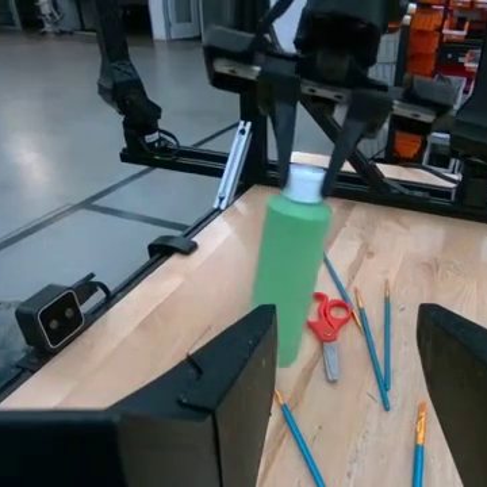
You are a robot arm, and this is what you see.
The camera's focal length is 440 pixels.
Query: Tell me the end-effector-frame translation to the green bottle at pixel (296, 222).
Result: Left 0.016 meters, down 0.037 meters, forward 0.198 meters.
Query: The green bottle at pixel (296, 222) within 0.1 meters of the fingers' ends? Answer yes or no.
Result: No.
